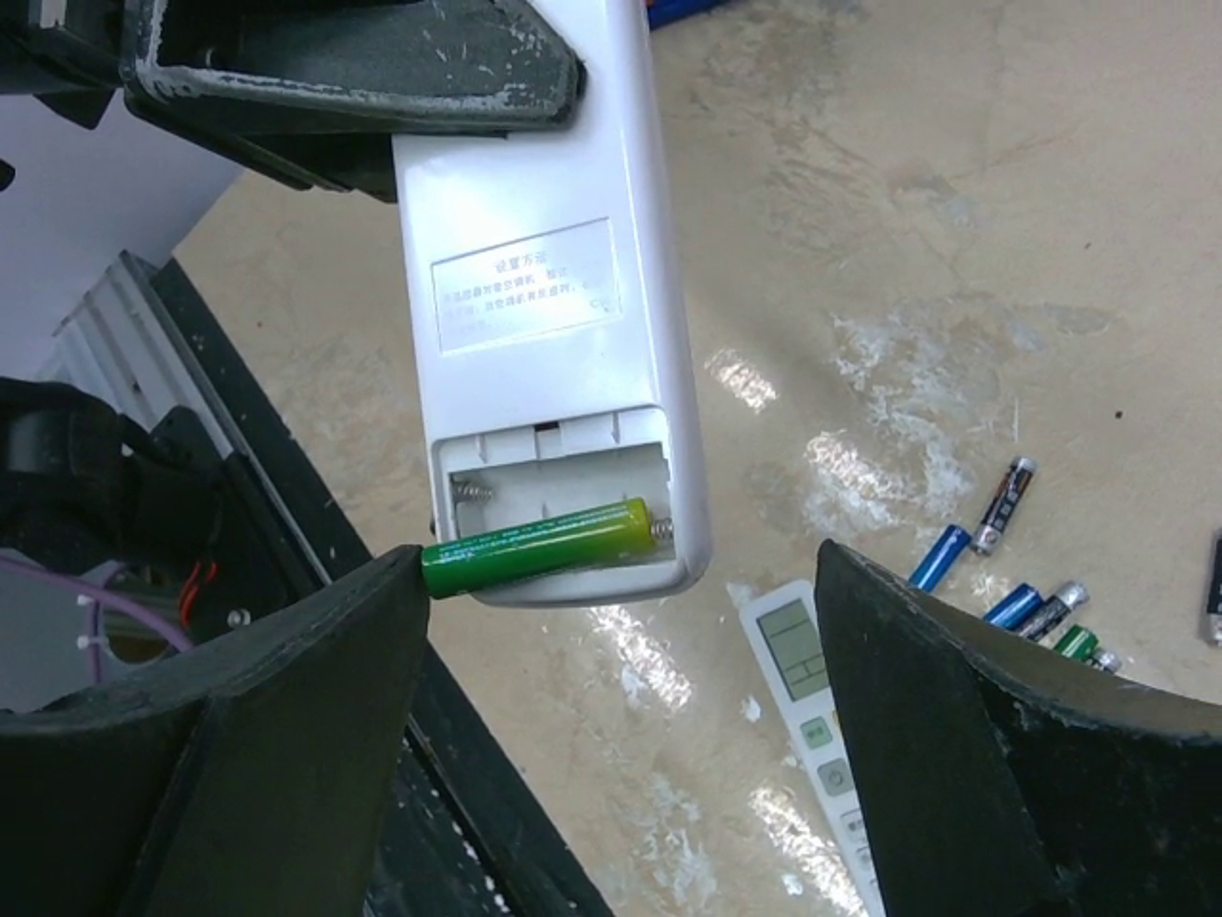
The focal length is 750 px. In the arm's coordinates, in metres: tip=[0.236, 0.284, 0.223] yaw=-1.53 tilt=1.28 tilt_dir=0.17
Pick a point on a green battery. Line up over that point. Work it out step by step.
Green battery: at (600, 535)
Spot straight below the gripper: (619, 560)
Gap right in the picture ≈ 0.004 m
Gap up in the picture ≈ 0.000 m
Picture right, in the arm's axes = (cos(yaw), sin(yaw)) = (cos(-1.53), sin(-1.53)) = (0.041, -0.999)
Picture up, in the arm's axes = (-sin(yaw), cos(yaw)) = (0.999, 0.041)
Move = gap right × picture right + gap up × picture up = 0.004 × (0.041, -0.999) + 0.000 × (0.999, 0.041) = (0.000, -0.004) m
Target = tip + move = (0.236, 0.284) + (0.000, -0.004) = (0.236, 0.280) m
Distance to move = √(0.000² + (-0.004)²) = 0.004 m
Lined up before the move (within 0.02 m)? 0.004 < 0.02, so yes
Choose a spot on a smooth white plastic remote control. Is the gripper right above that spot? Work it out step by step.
Smooth white plastic remote control: at (778, 621)
Spot straight below the gripper: (619, 560)
Gap right in the picture ≈ -0.009 m (measured in the arm's xy plane; from this camera angle, the point appears right of the landing spot)
Gap up in the picture ≈ 0.018 m (measured in the arm's xy plane; from this camera angle, the point appears below the landing spot)
Picture right, in the arm's axes = (cos(yaw), sin(yaw)) = (cos(-1.53), sin(-1.53)) = (0.041, -0.999)
Picture up, in the arm's axes = (-sin(yaw), cos(yaw)) = (0.999, 0.041)
Move = gap right × picture right + gap up × picture up = -0.009 × (0.041, -0.999) + 0.018 × (0.999, 0.041) = (0.018, 0.010) m
Target = tip + move = (0.236, 0.284) + (0.018, 0.010) = (0.254, 0.294) m
Distance to move = √(0.018² + 0.010²) = 0.021 m
Lined up (within 0.02 m)? 0.021 ≥ 0.02, so no
